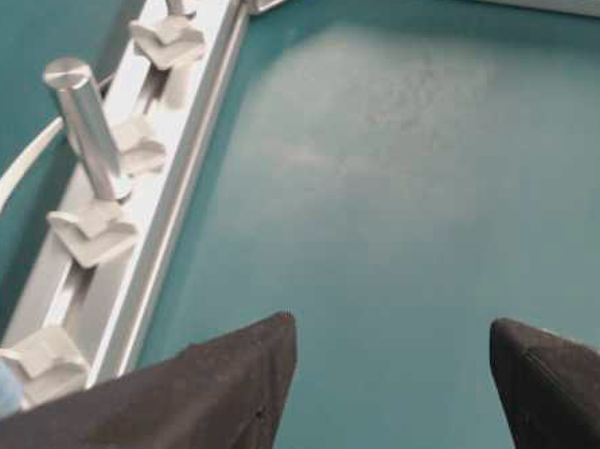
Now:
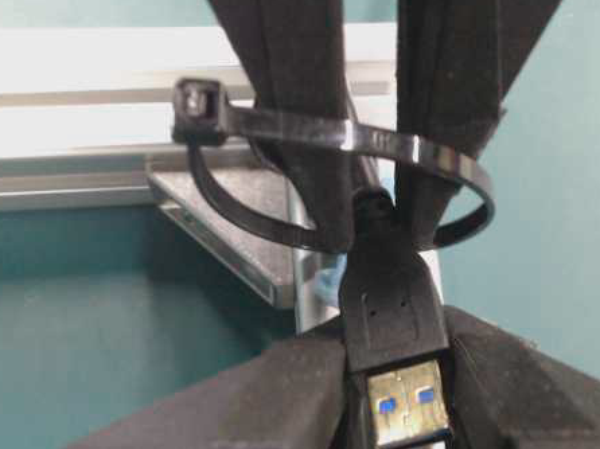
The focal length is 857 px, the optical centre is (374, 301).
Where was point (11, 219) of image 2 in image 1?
out of view
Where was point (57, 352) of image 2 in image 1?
out of view
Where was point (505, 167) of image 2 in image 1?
out of view
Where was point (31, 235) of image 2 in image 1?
out of view
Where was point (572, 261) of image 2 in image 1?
out of view
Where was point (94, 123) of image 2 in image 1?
out of view
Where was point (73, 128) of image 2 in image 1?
out of view
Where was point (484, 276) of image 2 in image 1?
out of view
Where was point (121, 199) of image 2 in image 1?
out of view
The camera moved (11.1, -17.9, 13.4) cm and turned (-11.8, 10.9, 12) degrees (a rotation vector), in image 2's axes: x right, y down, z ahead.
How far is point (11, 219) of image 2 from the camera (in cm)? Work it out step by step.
Same point in image 1: out of view, so can't triangulate
Depth by eye: about 20.0 cm
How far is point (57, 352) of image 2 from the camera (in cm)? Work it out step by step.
Same point in image 1: out of view, so can't triangulate
Depth by eye: about 19.3 cm
